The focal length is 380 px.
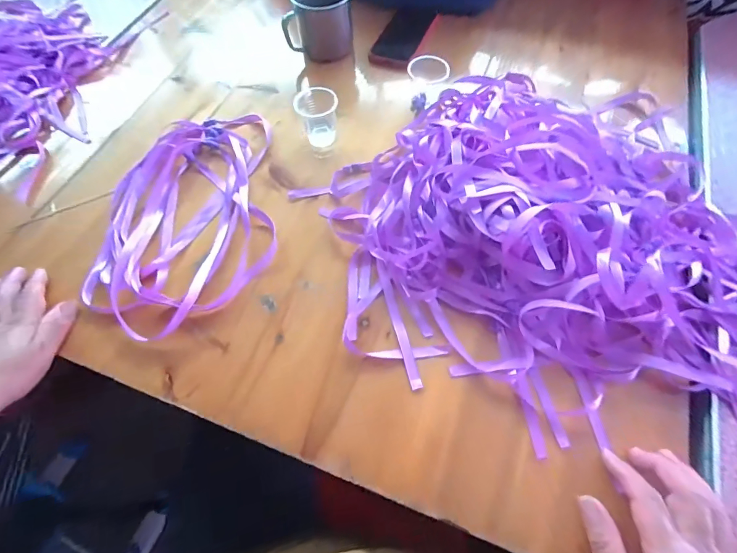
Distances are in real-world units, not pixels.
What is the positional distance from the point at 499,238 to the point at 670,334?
0.18 meters

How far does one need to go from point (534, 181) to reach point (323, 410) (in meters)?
0.29

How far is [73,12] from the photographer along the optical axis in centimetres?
61.9

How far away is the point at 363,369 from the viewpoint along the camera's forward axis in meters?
0.35

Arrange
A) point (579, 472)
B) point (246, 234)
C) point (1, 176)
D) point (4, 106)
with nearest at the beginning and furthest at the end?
point (579, 472), point (246, 234), point (1, 176), point (4, 106)

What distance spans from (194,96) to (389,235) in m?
0.36

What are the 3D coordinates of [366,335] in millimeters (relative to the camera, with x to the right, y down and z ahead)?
(-1, 57, 364)

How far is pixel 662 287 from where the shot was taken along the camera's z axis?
1.093 ft

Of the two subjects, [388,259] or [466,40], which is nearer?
[388,259]

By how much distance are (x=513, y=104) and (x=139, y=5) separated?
67.7cm

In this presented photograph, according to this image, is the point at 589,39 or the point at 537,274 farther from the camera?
the point at 589,39

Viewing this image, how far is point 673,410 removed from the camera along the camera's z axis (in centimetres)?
32.6

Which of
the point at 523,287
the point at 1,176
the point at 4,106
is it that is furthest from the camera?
the point at 4,106

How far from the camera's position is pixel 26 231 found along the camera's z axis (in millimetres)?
427

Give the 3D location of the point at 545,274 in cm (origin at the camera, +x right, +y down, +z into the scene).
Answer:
(16.4, -0.2, 35.0)

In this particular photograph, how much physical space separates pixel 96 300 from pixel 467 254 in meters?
0.39

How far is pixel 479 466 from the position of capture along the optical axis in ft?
1.04

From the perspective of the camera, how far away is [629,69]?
1.755 feet

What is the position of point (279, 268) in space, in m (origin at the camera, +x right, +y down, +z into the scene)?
(-0.095, -0.009, 0.402)

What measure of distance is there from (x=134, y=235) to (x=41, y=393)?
0.17 meters

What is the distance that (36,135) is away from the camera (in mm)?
503

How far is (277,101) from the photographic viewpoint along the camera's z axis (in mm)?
514
